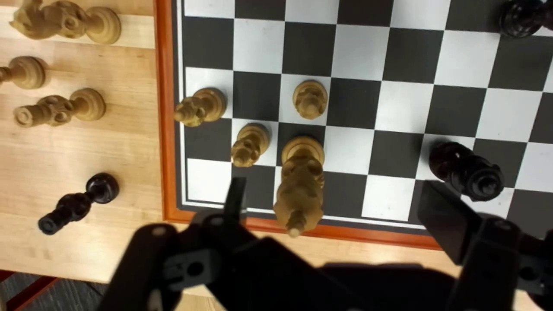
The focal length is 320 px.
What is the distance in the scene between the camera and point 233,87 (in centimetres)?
26.1

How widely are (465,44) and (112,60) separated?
0.954 ft

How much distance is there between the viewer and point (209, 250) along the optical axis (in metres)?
0.11

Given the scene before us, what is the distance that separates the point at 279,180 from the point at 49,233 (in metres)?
0.19

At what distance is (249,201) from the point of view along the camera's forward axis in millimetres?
288

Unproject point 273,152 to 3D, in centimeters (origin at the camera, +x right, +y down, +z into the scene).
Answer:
(-0.4, -0.3, 27.3)

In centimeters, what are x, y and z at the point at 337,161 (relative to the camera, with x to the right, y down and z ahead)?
(5.1, 0.5, 26.9)

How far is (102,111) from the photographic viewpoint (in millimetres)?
295

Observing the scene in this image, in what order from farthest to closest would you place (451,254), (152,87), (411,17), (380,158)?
(152,87), (380,158), (411,17), (451,254)

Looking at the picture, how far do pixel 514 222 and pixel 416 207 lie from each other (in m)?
0.08

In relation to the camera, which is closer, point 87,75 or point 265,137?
point 265,137

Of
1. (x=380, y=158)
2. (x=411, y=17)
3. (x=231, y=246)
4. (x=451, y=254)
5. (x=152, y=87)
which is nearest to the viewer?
(x=231, y=246)

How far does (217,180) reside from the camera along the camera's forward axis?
28.5cm

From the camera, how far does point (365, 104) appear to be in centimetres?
25.3

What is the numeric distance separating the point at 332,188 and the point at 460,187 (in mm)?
101

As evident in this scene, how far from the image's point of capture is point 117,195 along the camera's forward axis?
323mm

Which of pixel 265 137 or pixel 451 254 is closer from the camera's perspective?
pixel 451 254

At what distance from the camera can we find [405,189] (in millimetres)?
269

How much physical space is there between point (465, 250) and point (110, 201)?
30.9 centimetres

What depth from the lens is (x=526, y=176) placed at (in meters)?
0.26

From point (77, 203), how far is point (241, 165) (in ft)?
0.53

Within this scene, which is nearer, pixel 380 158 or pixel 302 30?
pixel 302 30

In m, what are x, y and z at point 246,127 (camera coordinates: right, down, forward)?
(-0.025, -0.024, 0.260)
